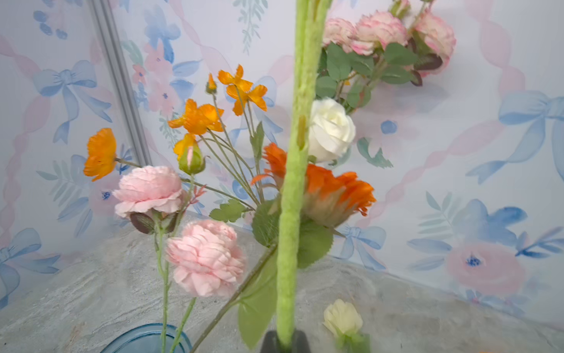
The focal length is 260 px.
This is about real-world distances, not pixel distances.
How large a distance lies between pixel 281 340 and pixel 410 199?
55.2cm

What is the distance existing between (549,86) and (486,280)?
373mm

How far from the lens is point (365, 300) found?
0.558 metres

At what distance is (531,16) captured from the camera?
389mm

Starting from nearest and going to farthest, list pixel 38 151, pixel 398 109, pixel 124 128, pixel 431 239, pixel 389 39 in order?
pixel 389 39, pixel 398 109, pixel 431 239, pixel 38 151, pixel 124 128

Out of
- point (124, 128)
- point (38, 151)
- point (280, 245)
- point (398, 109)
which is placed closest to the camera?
point (280, 245)

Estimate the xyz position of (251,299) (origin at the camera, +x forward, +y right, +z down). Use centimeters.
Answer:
(20.2, -2.4, 9.3)

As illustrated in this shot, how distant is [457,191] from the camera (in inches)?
20.10

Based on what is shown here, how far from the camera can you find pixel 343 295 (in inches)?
22.41

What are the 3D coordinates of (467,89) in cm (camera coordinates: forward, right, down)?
(45.0, 31.6, -13.6)

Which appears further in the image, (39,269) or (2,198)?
(39,269)

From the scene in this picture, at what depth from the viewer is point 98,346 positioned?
47.4 centimetres

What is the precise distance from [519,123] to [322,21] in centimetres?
52.8

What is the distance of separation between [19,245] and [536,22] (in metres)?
1.071

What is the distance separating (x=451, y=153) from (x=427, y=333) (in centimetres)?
33.5

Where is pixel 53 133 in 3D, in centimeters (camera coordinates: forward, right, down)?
(64.0, -54.9, -9.5)

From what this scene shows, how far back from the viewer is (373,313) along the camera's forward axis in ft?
1.733

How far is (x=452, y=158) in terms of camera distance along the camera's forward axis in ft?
1.625

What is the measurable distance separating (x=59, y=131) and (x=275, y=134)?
0.527 metres

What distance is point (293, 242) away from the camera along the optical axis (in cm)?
8.1

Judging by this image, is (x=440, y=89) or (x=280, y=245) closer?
(x=280, y=245)

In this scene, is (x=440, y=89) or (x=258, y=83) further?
(x=258, y=83)

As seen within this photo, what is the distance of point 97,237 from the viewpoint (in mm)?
777
